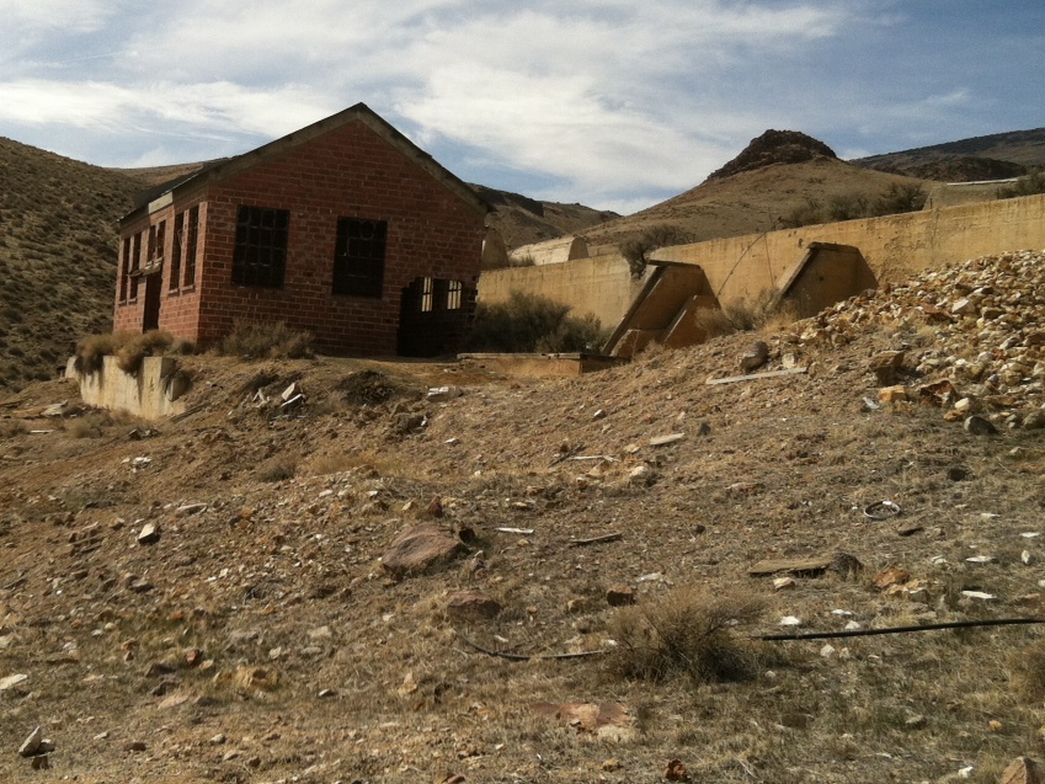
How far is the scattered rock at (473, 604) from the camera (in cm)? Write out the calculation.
Edges: (443, 608), (502, 608)
Actual size: about 34.2 cm
Size in pixels = 502 - 443 = 59 px
Focal length: about 1200 px
Distance from the camera = focal length * actual size / size in pixels = 1200 * 34.2 / 59 = 695.6 cm
